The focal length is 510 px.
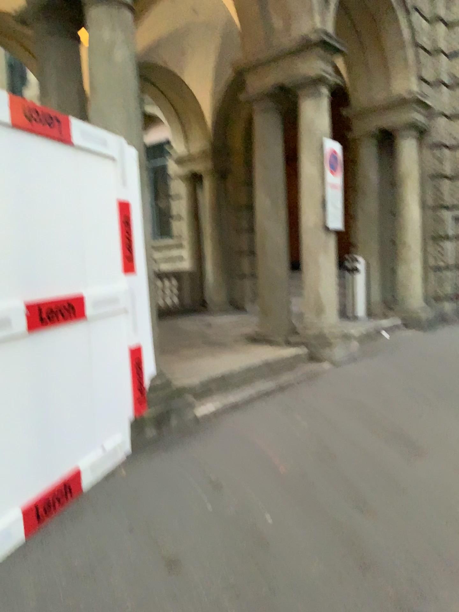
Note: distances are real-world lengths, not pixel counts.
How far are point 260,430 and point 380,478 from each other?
1.13 m

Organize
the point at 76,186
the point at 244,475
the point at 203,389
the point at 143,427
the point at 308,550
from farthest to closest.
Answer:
1. the point at 203,389
2. the point at 143,427
3. the point at 244,475
4. the point at 76,186
5. the point at 308,550

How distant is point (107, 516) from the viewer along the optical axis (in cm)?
269

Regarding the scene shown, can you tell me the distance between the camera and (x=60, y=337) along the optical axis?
271cm

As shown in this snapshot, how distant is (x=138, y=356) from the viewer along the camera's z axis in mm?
3506

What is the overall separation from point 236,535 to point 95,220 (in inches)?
75.9

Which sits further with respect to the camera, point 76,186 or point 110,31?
point 110,31

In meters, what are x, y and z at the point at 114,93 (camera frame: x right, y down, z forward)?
(-0.84, -1.53, 3.77)

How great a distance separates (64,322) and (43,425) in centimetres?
54

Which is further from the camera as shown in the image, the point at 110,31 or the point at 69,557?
the point at 110,31

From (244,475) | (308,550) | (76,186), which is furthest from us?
(244,475)

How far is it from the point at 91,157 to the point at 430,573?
8.96 feet

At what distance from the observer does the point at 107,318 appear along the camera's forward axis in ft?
10.5

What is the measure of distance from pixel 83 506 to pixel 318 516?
49.9 inches

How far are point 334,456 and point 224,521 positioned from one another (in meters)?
1.09

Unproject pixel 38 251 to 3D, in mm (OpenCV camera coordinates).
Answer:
(-960, -244, 2564)

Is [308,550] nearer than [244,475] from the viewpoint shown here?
Yes

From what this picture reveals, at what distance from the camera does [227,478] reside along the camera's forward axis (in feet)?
10.2

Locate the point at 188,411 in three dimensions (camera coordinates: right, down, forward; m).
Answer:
(-0.32, 0.89, 4.05)

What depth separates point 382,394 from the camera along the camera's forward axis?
480cm

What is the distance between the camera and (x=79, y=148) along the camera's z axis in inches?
113

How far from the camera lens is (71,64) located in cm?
416

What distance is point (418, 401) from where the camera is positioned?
4566mm
